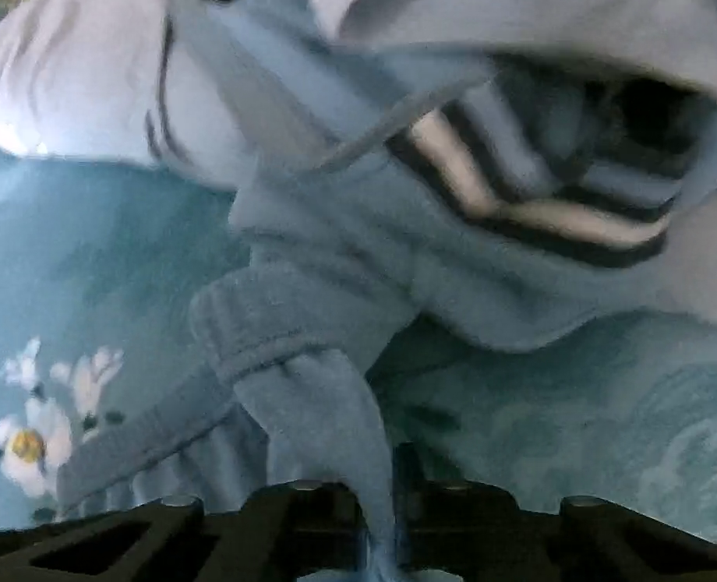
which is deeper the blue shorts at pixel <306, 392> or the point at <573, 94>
point at <573, 94>
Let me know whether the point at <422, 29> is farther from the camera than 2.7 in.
yes
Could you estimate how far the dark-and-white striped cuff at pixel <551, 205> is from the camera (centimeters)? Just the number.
15.5
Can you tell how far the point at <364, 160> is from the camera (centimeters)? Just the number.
16.3
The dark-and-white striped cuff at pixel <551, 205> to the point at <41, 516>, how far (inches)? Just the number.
10.2
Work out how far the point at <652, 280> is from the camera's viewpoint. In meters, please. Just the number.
0.193
